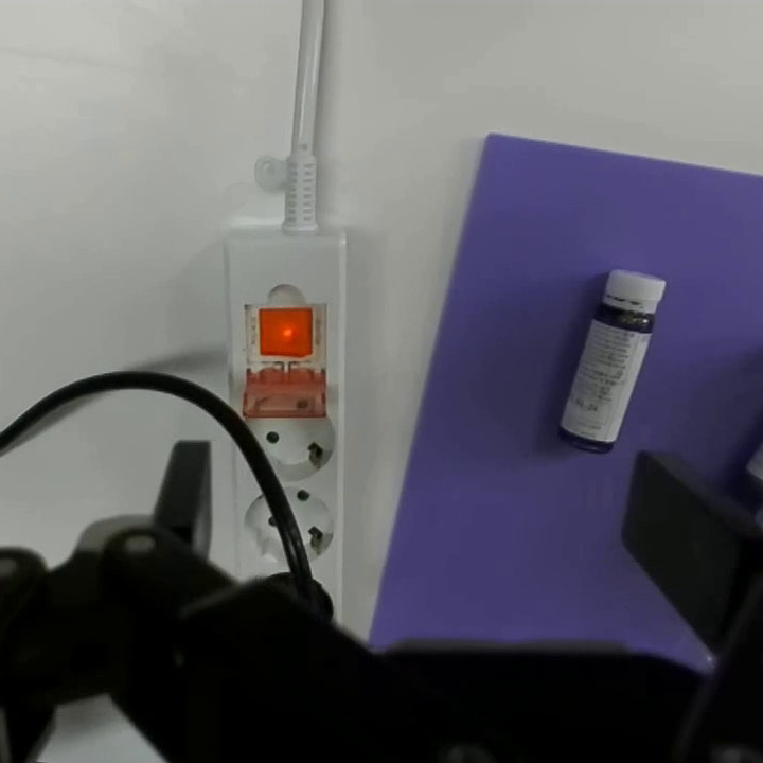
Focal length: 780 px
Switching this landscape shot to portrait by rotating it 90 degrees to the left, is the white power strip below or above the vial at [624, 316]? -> below
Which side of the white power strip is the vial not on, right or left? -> left
